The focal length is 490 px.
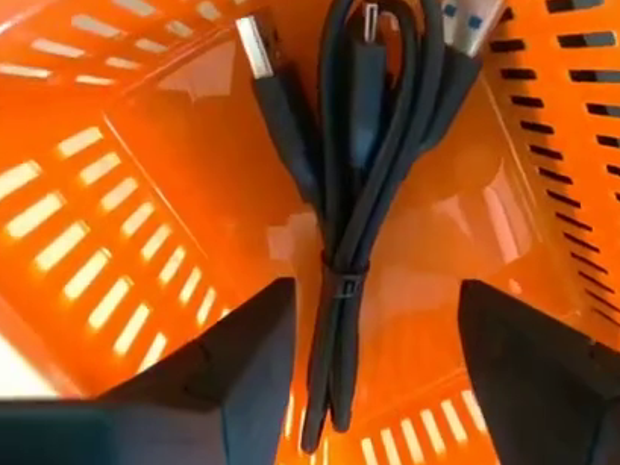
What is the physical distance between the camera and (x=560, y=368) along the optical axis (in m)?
0.07

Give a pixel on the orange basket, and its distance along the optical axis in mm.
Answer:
(582, 173), 114 mm

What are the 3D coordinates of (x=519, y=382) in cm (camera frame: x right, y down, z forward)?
(3.4, 2.4, 7.8)

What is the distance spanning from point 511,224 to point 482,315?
0.06 metres

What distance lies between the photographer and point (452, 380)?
0.542 feet

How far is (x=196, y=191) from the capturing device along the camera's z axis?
0.442 ft

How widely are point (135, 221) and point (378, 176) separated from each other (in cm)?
6.0

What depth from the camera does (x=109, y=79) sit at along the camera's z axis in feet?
0.37

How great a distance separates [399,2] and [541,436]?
0.08 metres

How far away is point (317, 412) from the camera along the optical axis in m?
0.13

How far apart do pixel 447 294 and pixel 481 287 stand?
5.5 centimetres

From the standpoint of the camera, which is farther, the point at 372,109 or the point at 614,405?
the point at 372,109

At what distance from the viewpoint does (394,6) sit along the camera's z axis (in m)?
0.10

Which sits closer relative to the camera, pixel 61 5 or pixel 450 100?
pixel 61 5

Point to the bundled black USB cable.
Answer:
[353, 143]

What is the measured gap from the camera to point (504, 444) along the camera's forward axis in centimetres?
8.5

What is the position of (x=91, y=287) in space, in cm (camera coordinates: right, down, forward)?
(-4.4, 1.1, 10.1)

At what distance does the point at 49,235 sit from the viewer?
0.312 feet

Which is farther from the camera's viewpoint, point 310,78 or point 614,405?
point 310,78
